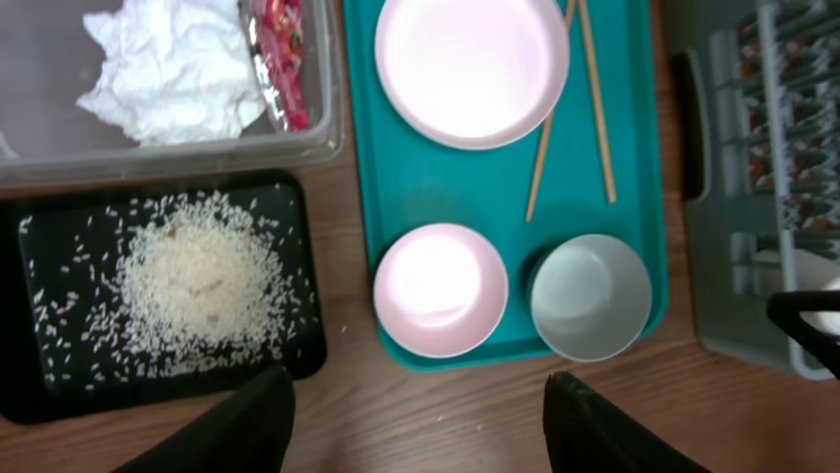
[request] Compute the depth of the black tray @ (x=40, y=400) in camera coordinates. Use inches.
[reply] 14.8 inches, roughly.
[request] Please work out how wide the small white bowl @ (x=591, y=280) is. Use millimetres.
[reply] Something like 118 millimetres.
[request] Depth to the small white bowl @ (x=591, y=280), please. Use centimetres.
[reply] The depth is 44.2 centimetres.
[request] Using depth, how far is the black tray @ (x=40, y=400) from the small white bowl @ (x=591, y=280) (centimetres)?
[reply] Roughly 52.9 centimetres.
